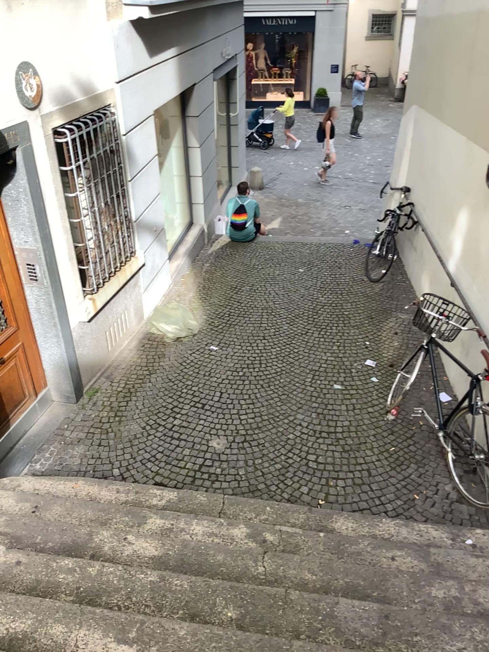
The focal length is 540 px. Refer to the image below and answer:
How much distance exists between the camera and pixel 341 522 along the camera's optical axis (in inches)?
129

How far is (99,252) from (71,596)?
2.91 meters

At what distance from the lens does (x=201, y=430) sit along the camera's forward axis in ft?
14.5

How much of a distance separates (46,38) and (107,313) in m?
2.24

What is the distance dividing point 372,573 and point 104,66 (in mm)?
4257

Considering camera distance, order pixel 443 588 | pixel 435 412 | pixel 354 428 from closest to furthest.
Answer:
pixel 443 588
pixel 435 412
pixel 354 428

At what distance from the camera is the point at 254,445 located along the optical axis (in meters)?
4.27

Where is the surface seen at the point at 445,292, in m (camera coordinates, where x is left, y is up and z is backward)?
(-1.86, 0.24, -4.97)

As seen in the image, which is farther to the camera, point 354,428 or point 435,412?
point 354,428

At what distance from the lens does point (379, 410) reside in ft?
15.2

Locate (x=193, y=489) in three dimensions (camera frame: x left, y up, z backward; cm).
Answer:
(35, -119, -378)

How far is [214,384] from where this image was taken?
4.95 metres

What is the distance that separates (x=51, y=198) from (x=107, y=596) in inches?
106

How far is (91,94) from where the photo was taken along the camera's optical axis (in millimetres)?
4316

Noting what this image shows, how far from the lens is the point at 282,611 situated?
93.6 inches

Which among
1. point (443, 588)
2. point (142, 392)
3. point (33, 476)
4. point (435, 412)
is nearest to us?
point (443, 588)

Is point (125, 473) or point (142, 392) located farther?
point (142, 392)

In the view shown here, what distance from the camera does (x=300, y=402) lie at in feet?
15.5

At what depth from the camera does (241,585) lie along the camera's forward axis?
253 centimetres

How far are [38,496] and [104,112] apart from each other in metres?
3.07

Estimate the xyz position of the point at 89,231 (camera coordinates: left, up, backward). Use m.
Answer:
(1.27, 0.72, -4.43)

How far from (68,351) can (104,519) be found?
1.74 m
